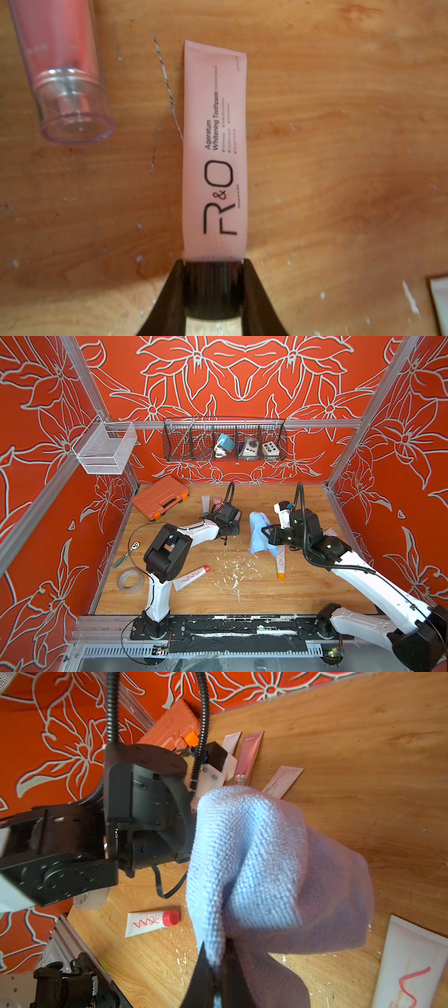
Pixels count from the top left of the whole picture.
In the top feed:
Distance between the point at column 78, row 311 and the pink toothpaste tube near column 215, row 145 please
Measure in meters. 0.117 meters
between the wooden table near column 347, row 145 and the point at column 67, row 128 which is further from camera the wooden table near column 347, row 145
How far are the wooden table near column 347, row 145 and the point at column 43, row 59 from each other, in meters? 0.222 meters
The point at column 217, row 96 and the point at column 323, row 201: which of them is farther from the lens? the point at column 323, row 201
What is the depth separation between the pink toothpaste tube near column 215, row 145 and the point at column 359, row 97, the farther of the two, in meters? 0.082 meters
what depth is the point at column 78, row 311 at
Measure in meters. 0.102 meters
